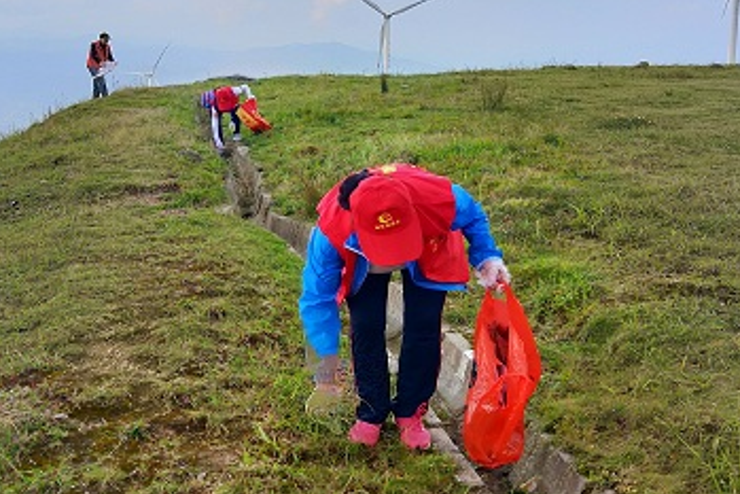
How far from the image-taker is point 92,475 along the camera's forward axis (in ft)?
13.0

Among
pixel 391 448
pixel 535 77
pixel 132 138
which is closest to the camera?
pixel 391 448

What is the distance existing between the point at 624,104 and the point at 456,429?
38.0 feet

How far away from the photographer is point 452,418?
18.2 feet

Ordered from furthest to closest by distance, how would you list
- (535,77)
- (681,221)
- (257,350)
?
(535,77) > (681,221) > (257,350)

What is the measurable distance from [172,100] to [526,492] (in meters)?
18.2

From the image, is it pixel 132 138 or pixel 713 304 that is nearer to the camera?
pixel 713 304

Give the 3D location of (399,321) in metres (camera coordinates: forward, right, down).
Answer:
(7.08, 0.26, 0.68)

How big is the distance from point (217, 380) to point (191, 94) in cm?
1900

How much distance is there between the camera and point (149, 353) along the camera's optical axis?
5408 millimetres

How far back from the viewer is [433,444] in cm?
456

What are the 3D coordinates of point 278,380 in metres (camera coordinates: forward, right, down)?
(5.06, -0.61, 0.88)

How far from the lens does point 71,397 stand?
15.8ft

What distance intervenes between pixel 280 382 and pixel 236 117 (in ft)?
35.5

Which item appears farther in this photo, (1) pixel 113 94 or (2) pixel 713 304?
(1) pixel 113 94

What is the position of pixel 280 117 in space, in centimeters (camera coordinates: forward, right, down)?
(1633, -196, -283)

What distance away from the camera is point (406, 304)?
4.19m

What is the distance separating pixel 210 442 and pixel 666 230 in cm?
486

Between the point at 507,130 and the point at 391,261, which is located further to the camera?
the point at 507,130

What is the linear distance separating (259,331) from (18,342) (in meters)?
1.82

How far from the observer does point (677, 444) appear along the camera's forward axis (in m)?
4.28

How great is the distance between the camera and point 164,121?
16863 millimetres

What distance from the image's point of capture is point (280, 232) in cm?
1004
